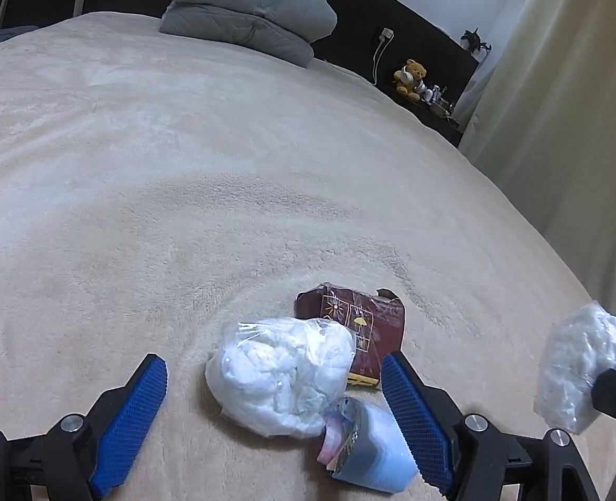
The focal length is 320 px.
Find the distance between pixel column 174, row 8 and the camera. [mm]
912 millimeters
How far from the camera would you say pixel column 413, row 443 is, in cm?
8.0 centimeters
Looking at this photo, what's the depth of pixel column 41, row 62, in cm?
32.1 centimeters
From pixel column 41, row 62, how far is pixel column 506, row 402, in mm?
721 millimeters
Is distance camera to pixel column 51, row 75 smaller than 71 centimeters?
yes
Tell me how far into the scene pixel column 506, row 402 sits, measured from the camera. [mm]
190 millimeters
